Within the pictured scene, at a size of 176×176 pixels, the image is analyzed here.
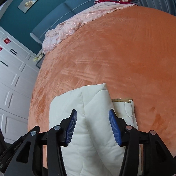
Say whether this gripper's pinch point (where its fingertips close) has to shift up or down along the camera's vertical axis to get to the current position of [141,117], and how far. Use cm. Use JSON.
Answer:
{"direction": "down", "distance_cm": 3.2}

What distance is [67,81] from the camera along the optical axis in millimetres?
453

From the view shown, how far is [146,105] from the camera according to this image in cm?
17.7

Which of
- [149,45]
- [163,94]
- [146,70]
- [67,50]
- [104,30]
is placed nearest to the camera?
[163,94]

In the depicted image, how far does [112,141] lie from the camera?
0.118 m

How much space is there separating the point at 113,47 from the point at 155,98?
310mm

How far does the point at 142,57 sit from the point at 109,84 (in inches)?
6.64

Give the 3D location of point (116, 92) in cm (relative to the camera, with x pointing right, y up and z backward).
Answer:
(8.8, -1.3, -25.3)

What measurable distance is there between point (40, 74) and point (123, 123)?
1.002 m

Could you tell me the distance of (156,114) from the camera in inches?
5.94

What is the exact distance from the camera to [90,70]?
0.387 m

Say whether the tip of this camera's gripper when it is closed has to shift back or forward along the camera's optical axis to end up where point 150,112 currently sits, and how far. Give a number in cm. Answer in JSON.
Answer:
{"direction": "forward", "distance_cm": 3.6}

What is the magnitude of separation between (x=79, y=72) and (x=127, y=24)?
485 mm

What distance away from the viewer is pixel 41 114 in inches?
18.14

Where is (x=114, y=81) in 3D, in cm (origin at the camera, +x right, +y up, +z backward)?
(9.1, 2.4, -27.7)

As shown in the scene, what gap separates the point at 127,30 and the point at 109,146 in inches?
22.39

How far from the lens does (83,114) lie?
16.9 centimetres

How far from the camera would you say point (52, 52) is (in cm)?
103.7

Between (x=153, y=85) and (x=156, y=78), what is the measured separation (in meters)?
0.029

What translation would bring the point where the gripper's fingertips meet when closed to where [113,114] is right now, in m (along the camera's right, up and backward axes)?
(0.025, 0.007, 0.025)

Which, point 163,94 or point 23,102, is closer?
point 163,94

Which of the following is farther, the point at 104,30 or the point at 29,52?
the point at 29,52

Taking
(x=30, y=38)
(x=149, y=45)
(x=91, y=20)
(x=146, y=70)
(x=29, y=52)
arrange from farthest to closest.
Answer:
1. (x=29, y=52)
2. (x=30, y=38)
3. (x=91, y=20)
4. (x=149, y=45)
5. (x=146, y=70)

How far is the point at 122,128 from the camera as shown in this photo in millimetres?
75

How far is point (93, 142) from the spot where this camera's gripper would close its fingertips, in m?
0.062

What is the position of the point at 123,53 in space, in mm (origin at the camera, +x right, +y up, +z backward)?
(146, 146, -314)

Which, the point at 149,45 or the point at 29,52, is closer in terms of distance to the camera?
the point at 149,45
